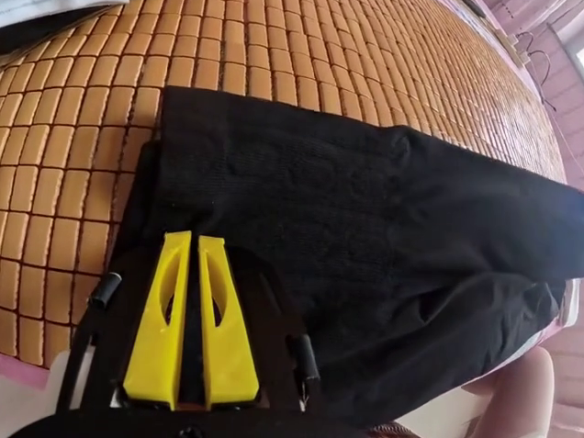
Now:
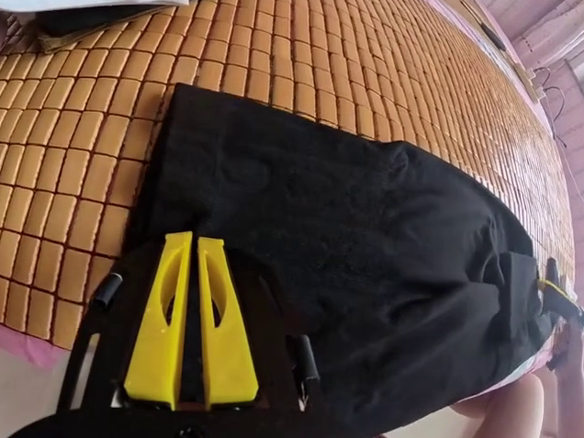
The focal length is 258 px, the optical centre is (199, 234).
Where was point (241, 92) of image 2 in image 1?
[191, 84]
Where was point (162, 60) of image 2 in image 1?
[106, 62]
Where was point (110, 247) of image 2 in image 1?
[63, 261]
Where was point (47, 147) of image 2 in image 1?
[1, 166]
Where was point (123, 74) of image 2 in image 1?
[67, 83]
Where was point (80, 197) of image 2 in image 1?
[32, 214]
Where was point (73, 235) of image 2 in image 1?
[29, 252]
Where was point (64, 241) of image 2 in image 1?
[21, 259]
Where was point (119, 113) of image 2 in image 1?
[65, 123]
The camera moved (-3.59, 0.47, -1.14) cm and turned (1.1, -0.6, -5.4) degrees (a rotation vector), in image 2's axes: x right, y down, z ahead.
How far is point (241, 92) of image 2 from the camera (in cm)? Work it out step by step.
Same point in image 1: (191, 84)
Lens distortion: too large to triangulate
Depth by eye ≈ 22.8 cm
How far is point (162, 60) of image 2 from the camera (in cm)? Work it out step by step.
Same point in image 1: (106, 62)
Lens distortion: too large to triangulate
Depth by eye ≈ 23.1 cm
